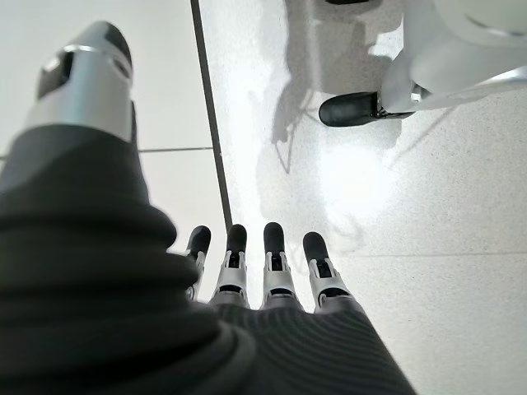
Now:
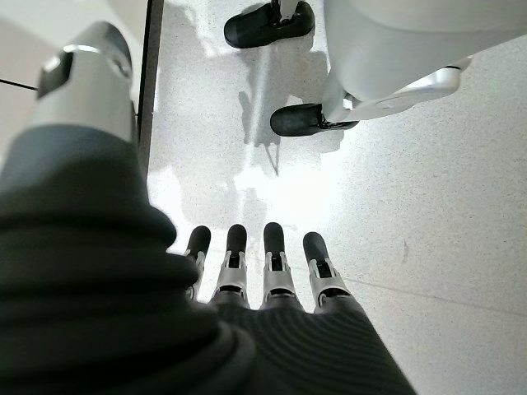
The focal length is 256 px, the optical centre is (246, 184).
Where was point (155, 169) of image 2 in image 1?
[234, 192]
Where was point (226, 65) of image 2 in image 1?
[277, 75]
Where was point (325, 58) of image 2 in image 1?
[376, 33]
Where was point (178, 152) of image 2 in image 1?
[252, 171]
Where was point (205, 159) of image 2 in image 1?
[280, 170]
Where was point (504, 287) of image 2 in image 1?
out of view
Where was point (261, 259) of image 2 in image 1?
[367, 256]
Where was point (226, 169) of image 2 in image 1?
[304, 174]
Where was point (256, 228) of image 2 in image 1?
[352, 225]
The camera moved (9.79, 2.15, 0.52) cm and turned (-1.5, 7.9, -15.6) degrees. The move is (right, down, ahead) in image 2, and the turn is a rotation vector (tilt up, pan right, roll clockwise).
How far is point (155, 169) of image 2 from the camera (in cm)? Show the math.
Match in image 1: (234, 192)
Lens distortion: small
Corrected for the turn = (234, 192) rotated by (1.5, -7.9, 15.6) degrees = (198, 177)
Disparity in x = 198 - 155 = 43 px
Pixels from centre = 198 - 246 = -48 px
Depth = (focal length * move right - pixels from centre * move ahead) / disparity = (256 * 9.79 - (-48) * 0.52) / 43 = (2506.24 - (-24.96)) / 43 = 2531.2 / 43 = 58.9 cm
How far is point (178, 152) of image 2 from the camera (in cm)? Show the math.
Match in image 1: (252, 171)
Lens distortion: small
Corrected for the turn = (252, 171) rotated by (1.5, -7.9, 15.6) degrees = (221, 162)
Disparity in x = 221 - 178 = 43 px
Pixels from centre = 221 - 246 = -25 px
Depth = (focal length * move right - pixels from centre * move ahead) / disparity = (256 * 9.79 - (-25) * 0.52) / 43 = (2506.24 - (-13)) / 43 = 2519.24 / 43 = 58.6 cm
